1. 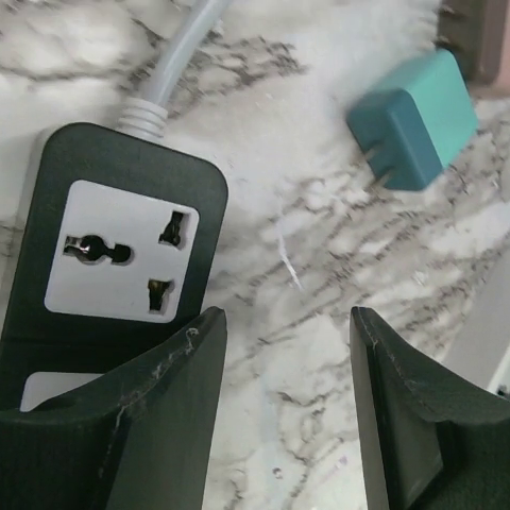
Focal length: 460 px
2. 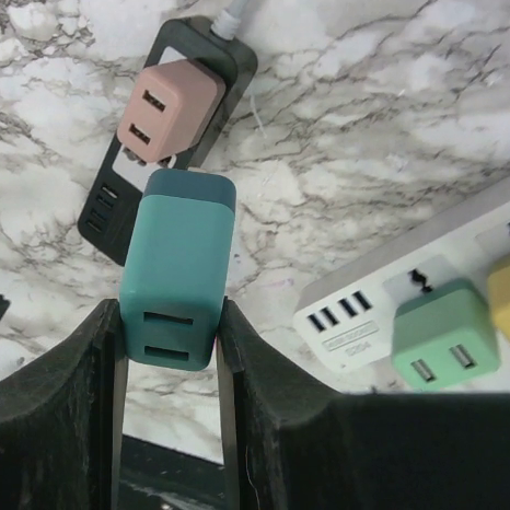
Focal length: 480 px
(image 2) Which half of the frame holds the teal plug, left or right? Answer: left
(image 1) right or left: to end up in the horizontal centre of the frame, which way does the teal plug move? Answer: left
